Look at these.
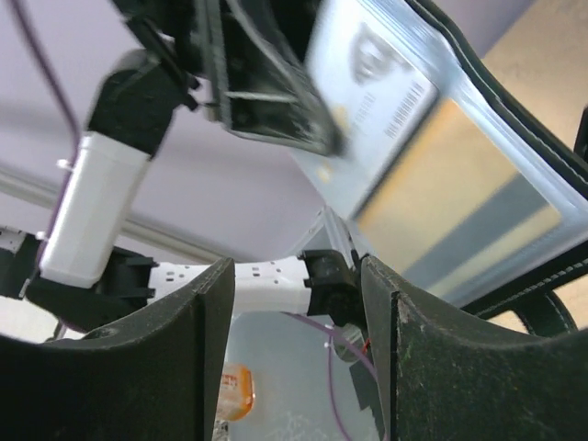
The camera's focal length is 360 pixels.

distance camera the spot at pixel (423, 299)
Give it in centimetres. 9.7
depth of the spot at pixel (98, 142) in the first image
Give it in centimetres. 30.5
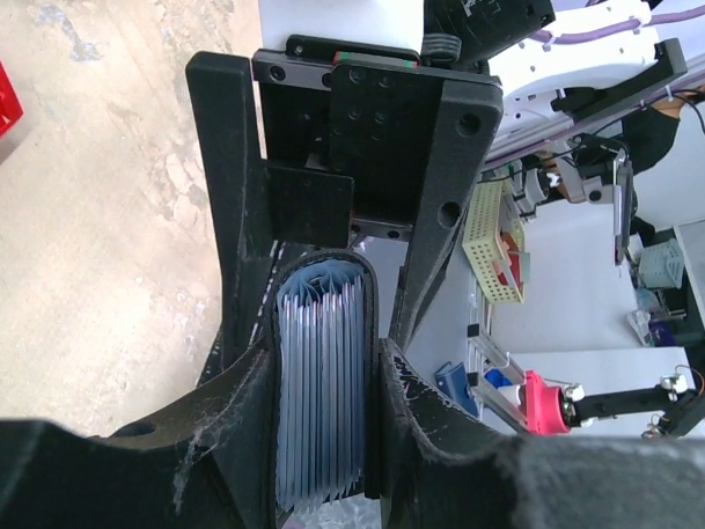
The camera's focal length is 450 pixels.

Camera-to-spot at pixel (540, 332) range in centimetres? 289.5
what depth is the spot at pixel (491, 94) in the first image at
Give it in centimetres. 12.0
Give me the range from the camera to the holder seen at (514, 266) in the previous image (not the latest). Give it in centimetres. 13.7
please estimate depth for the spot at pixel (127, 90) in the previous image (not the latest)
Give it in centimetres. 28.8
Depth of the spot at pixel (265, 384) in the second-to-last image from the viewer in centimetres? 72.6
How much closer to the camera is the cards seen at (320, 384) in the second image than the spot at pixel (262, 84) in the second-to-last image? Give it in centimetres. 7.5
